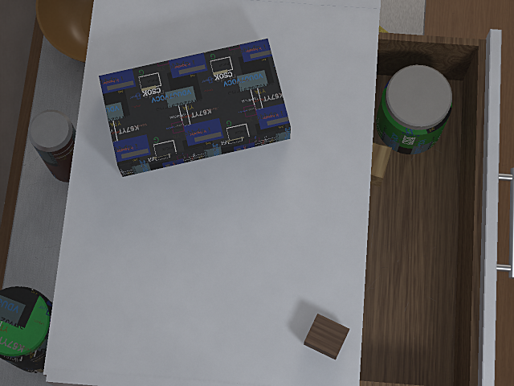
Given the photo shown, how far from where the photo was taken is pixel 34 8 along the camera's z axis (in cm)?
237.9

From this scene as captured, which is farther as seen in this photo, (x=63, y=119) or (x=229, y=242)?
(x=63, y=119)

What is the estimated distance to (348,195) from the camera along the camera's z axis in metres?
1.078

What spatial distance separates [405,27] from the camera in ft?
4.755

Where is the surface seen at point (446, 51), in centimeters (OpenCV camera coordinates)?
(20.8, -15.5, 118.5)

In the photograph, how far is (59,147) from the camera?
1.270 metres

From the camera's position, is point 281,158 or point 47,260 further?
point 47,260

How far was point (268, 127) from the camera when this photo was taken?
3.477ft

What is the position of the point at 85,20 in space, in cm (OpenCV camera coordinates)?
(-23.2, -23.3, 145.4)

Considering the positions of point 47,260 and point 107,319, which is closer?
point 107,319

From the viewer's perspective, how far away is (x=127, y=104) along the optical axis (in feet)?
3.505

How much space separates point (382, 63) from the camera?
48.45 inches

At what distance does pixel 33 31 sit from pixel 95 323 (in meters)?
1.467

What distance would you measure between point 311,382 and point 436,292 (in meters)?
0.230

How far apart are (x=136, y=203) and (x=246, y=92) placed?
6.17 inches

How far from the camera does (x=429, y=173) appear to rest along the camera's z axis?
4.028 ft

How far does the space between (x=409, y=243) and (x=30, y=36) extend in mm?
1404
